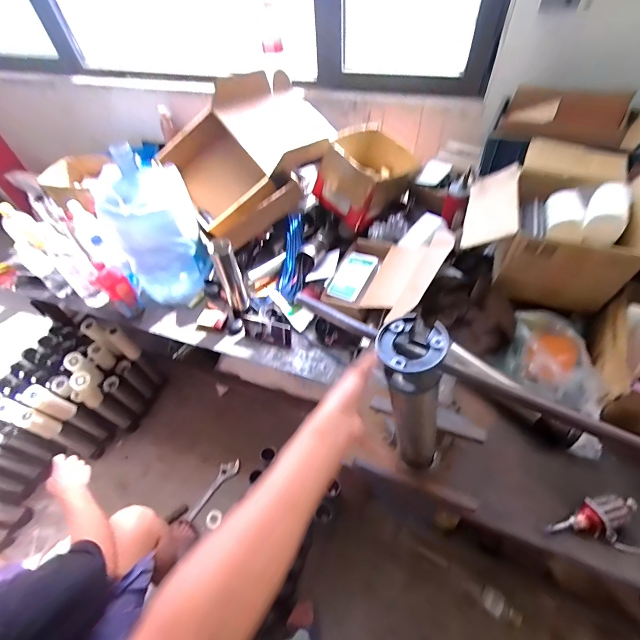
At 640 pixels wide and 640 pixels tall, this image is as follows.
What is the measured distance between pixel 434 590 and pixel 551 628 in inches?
13.74

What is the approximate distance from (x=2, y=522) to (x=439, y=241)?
188.2cm

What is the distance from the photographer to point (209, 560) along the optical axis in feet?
1.040

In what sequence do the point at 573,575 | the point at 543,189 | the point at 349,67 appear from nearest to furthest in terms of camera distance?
the point at 543,189 < the point at 573,575 < the point at 349,67

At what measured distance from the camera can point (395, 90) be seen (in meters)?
1.463

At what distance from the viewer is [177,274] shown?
121.8 centimetres

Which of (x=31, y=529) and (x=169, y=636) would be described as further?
(x=31, y=529)

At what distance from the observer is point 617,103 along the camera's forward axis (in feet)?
3.497

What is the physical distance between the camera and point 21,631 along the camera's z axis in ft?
2.147

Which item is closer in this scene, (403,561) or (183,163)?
(403,561)

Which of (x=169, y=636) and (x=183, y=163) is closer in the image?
(x=169, y=636)

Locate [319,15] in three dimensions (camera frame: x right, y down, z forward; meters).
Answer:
(-0.003, -1.205, 1.369)

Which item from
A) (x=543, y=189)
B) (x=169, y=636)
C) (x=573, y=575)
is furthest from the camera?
(x=573, y=575)

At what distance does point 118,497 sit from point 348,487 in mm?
976

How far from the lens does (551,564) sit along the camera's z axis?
3.567 feet

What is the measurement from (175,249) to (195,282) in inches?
6.76

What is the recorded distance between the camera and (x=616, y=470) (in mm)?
694

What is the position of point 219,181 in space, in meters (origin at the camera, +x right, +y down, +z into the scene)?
(-0.436, -0.599, 1.491)

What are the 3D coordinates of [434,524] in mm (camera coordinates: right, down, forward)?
(394, 705, 1193)

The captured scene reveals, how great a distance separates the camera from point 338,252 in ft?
3.979

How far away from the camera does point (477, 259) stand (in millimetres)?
1024

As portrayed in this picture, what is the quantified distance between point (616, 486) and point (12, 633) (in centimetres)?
119.6

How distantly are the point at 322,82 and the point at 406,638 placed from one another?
217.2 cm
